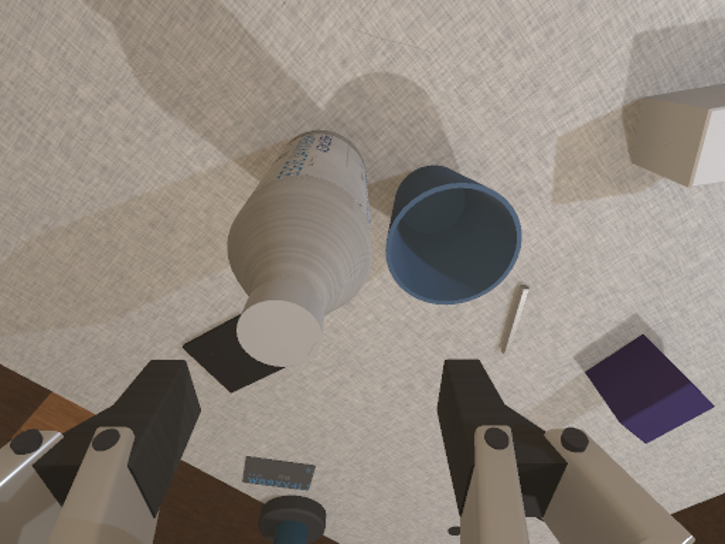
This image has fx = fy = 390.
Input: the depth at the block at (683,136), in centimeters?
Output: I'd say 24.9 cm.
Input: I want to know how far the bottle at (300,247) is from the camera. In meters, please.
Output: About 0.158 m from the camera.
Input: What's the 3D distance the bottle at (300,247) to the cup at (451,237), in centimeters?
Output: About 18.5 cm.
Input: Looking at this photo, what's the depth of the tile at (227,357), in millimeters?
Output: It's roughly 391 mm from the lens.
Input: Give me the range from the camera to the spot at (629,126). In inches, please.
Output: Depth: 11.4 in.
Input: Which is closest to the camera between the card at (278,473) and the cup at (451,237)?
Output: The cup is closer.
